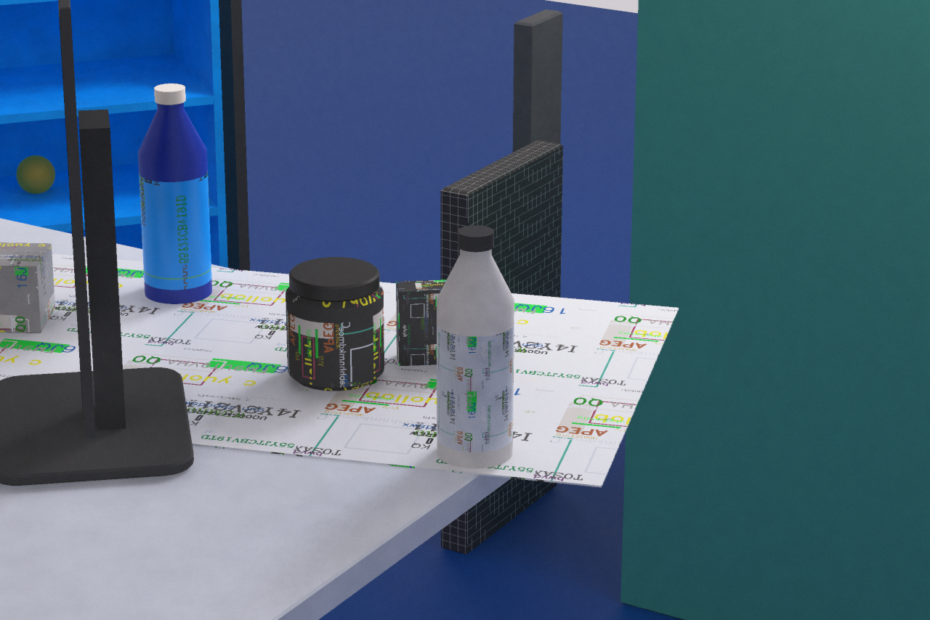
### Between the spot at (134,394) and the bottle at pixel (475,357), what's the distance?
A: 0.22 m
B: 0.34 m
B

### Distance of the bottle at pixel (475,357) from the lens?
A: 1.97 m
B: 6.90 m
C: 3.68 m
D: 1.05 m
A

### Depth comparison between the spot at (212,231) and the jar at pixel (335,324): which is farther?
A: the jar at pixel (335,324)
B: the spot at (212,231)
B

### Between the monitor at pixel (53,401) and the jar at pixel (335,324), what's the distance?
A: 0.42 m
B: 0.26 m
B

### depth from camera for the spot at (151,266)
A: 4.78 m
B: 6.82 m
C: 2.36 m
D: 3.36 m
C

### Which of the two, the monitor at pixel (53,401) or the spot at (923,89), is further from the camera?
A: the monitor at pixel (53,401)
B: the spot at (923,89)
B

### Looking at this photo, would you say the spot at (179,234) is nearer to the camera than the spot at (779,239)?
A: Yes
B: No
A

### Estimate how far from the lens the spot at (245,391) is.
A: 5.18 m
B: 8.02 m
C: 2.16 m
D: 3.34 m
C

